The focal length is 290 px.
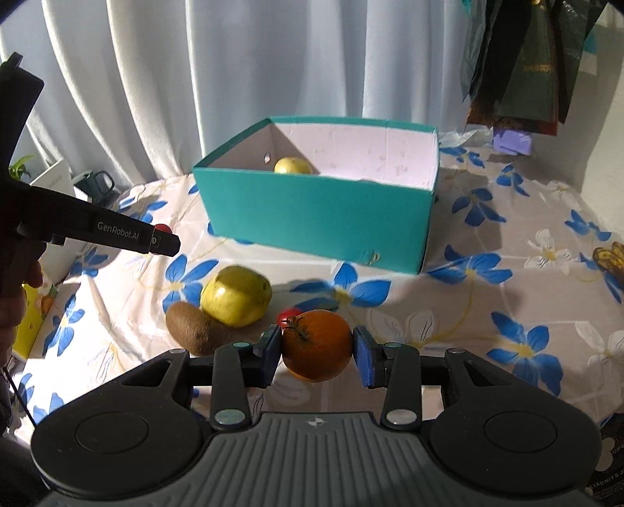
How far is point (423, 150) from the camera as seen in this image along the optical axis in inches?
15.88

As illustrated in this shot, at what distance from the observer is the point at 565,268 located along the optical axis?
286 millimetres

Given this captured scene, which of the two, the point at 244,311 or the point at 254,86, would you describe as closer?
the point at 244,311

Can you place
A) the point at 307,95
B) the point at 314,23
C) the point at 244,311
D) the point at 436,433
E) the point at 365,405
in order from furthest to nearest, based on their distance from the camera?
the point at 307,95
the point at 314,23
the point at 244,311
the point at 365,405
the point at 436,433

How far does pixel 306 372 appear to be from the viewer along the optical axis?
0.379 feet

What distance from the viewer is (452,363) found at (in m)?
0.078

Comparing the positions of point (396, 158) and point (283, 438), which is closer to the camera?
point (283, 438)

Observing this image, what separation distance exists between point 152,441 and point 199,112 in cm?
57.9

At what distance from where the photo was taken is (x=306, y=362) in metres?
0.113

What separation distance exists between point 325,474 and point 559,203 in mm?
587

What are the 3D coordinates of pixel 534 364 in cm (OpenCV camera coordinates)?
(21.3, 10.0, 21.1)

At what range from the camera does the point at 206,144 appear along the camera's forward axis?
537 mm

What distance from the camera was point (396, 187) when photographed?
24.8 centimetres

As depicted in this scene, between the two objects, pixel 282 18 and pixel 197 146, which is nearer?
pixel 282 18

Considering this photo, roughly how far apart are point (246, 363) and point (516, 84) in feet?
1.595

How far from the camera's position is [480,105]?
38.6 centimetres

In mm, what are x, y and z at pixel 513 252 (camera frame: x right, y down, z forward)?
(261, -13, 319)

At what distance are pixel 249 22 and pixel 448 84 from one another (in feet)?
1.401

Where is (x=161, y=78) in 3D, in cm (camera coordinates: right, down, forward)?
(-29.5, -35.3, 41.7)

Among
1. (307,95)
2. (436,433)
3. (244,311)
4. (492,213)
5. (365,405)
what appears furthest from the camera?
(307,95)

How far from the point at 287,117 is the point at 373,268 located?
30.2cm

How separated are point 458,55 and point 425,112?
162 millimetres

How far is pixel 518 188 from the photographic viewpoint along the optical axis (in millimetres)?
429
